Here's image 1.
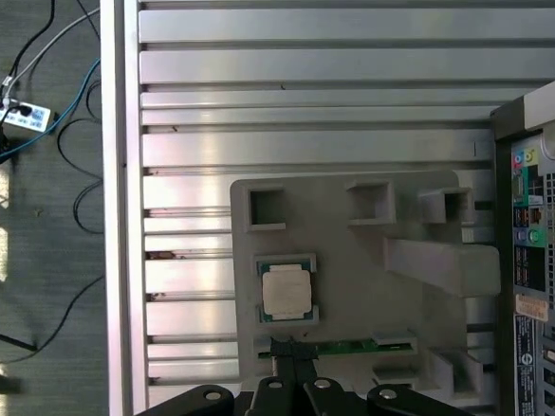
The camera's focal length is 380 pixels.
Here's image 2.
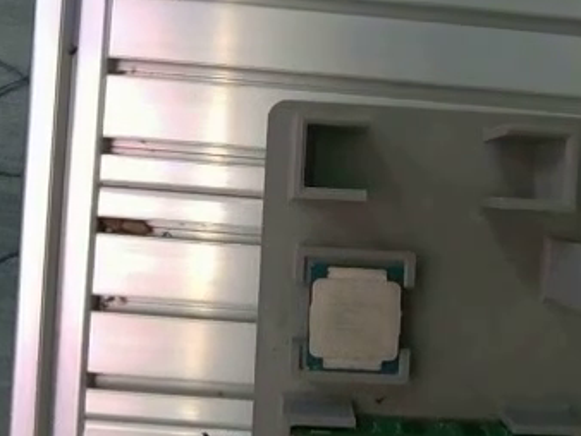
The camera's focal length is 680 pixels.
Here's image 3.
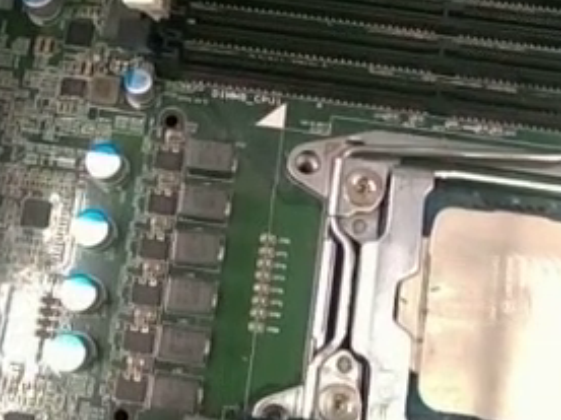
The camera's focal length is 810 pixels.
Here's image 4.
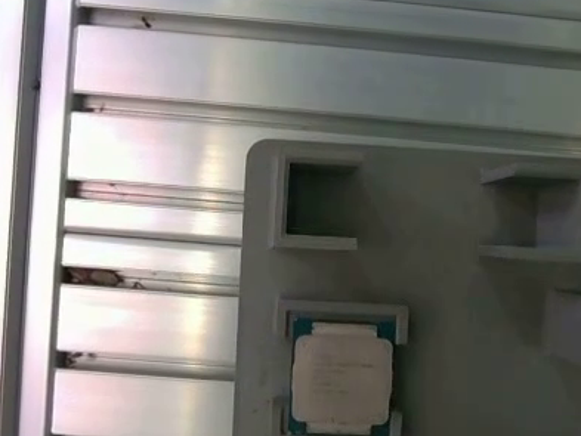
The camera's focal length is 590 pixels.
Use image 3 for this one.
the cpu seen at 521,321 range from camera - 0.174 m
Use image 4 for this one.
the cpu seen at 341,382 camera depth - 0.251 m
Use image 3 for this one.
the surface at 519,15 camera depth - 0.192 m
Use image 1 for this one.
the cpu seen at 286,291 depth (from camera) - 0.334 m
